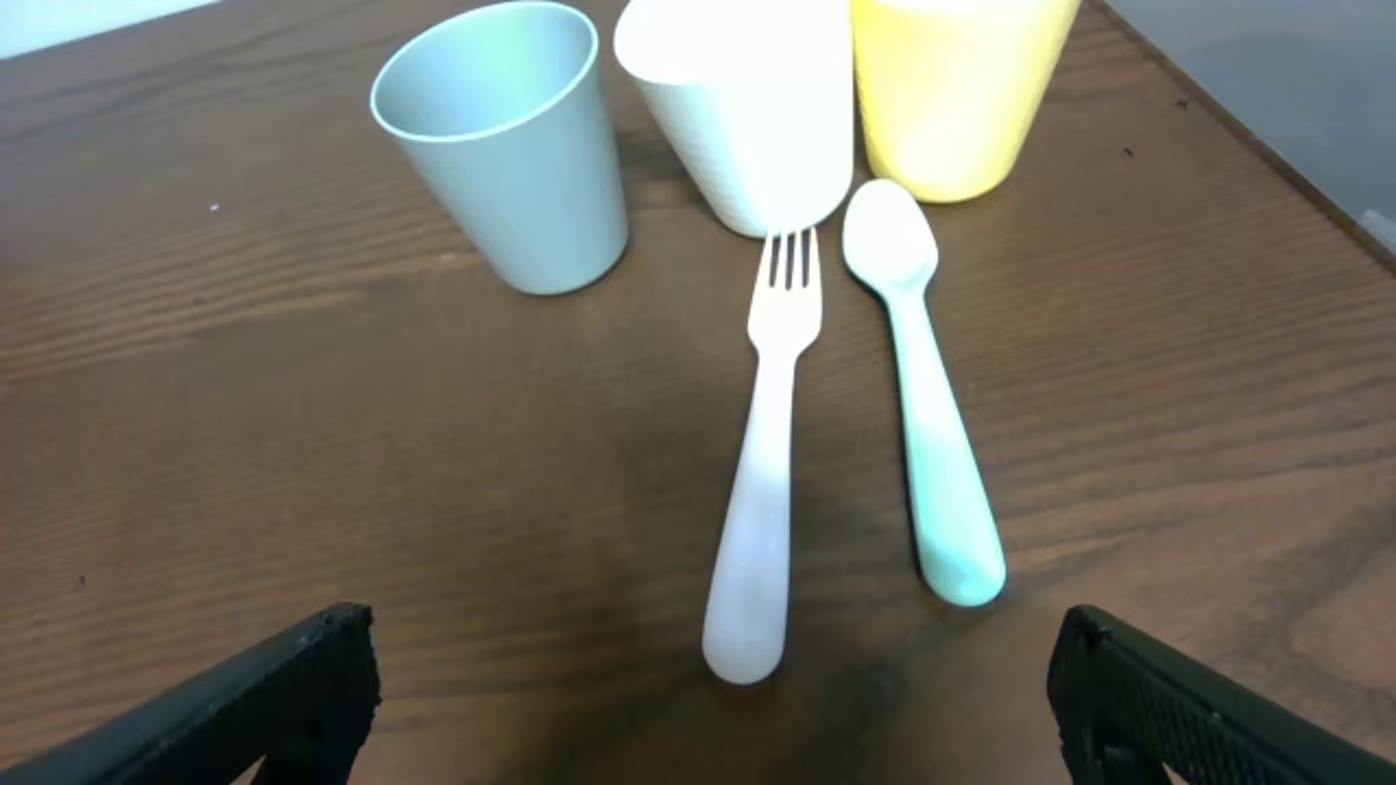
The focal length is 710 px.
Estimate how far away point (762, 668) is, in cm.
18.3
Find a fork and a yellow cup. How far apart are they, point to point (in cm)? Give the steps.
Fork: at (749, 598), depth: about 19.2 cm
Yellow cup: at (952, 55), depth: about 21.7 cm
Gap across the image: about 17.2 cm
Depth gap = 21.7 - 19.2 = 2.5 cm
Straight-line distance = sqrt(gap across the image^2 + depth gap^2) = sqrt(17.2^2 + 2.5^2) = 17.4 cm
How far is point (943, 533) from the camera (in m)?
0.19
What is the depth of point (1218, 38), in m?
0.31
